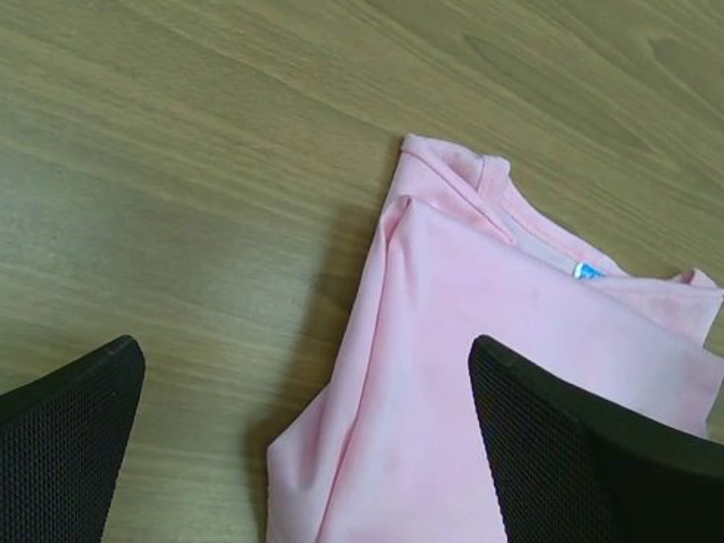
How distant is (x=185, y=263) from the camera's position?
22.5cm

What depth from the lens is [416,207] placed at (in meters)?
0.252

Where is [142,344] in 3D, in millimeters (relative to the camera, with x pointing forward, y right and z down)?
(215, -84, 28)

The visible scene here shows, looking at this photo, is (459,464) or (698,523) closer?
(698,523)

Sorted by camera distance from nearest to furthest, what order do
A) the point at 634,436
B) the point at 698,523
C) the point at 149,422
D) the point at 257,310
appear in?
the point at 698,523 → the point at 634,436 → the point at 149,422 → the point at 257,310

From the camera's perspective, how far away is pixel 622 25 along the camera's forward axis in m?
0.373

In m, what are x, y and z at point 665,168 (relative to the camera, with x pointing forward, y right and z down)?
(0.385, 0.196, -0.066)

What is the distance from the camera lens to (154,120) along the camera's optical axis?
223mm

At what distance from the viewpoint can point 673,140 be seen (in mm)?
390

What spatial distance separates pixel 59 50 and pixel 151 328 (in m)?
0.109

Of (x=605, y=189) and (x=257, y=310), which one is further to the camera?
(x=605, y=189)

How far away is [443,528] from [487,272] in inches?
4.50

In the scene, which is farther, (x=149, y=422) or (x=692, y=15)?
(x=692, y=15)

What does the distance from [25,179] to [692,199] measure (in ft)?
1.294

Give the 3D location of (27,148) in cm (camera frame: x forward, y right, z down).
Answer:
(20.0, -12.1, -4.4)

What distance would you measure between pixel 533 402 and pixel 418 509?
15.2 centimetres

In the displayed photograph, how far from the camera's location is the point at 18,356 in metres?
0.194

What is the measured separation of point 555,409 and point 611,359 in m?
0.227

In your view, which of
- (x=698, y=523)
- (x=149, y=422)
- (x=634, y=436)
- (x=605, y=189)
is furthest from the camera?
(x=605, y=189)

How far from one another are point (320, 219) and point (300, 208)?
0.035 feet

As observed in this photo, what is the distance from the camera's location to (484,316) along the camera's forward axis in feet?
0.877

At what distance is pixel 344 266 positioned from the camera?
261mm

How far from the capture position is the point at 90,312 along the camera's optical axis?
20.7cm
